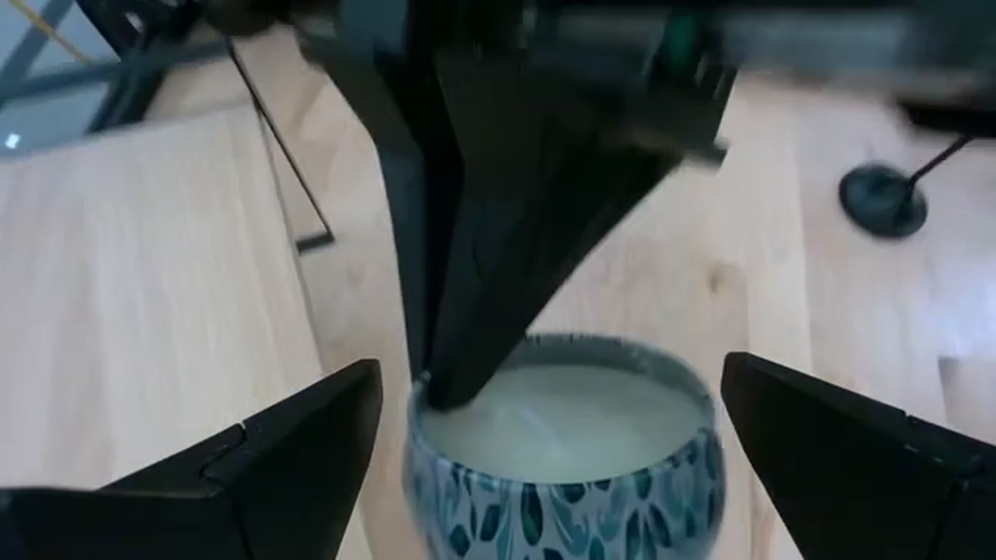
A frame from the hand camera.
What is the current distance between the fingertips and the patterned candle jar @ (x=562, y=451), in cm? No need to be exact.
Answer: The patterned candle jar @ (x=562, y=451) is located 2 centimetres from the end effector's fingertips.
